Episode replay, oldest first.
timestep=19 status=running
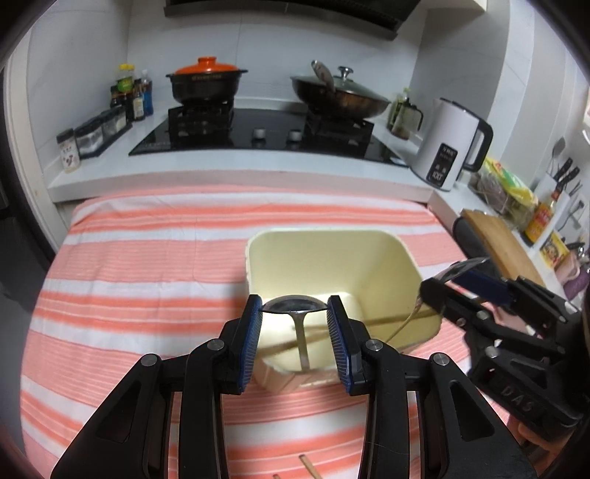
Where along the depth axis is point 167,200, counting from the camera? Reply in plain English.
Roughly 37.1 cm from the viewpoint.
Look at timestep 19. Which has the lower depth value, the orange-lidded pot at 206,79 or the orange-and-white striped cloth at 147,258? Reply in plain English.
The nearer one is the orange-and-white striped cloth.
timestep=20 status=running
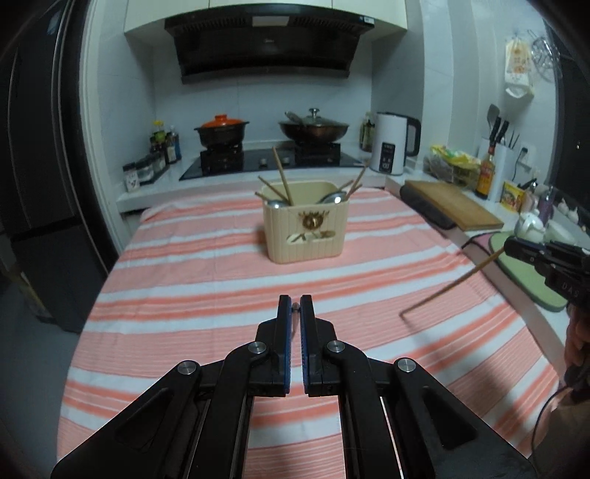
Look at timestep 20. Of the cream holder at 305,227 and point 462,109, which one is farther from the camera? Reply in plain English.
I'd go with point 462,109.
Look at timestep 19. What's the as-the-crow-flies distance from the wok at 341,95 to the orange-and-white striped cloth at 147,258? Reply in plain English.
Around 56.6 cm, point to point.
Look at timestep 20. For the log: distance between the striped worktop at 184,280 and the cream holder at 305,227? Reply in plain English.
Around 25.7 cm.
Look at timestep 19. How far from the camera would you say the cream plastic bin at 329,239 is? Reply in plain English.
22.6 cm or so.
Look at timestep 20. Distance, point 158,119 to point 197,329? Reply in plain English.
Somewhere around 122.5 cm.
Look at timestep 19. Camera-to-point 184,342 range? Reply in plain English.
Somewhere near 23.0 cm.
